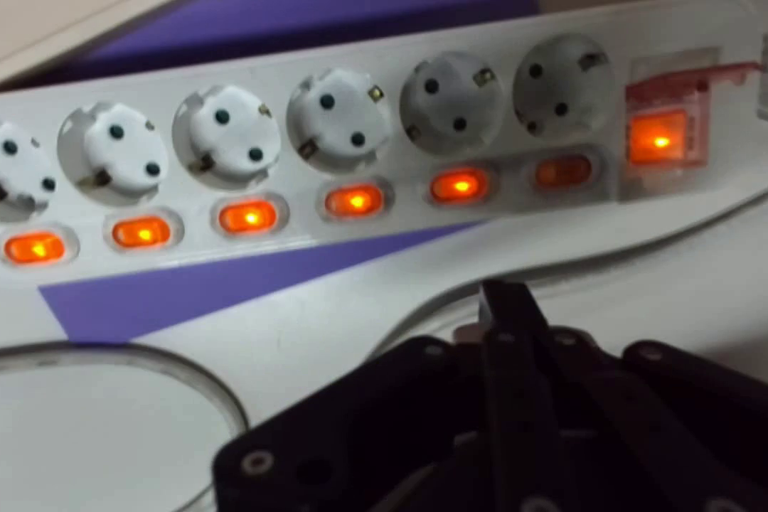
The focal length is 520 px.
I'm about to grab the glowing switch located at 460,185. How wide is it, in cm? Just about 1.4 cm.
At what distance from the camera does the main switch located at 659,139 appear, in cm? I'd say 20.5 cm.
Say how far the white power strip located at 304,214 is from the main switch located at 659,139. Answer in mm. approx 143 mm
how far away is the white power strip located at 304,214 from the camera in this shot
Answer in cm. Approximately 20.6 cm.
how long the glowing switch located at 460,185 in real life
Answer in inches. It's 0.9 in long.
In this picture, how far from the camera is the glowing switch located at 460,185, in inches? Its depth is about 8.1 in.
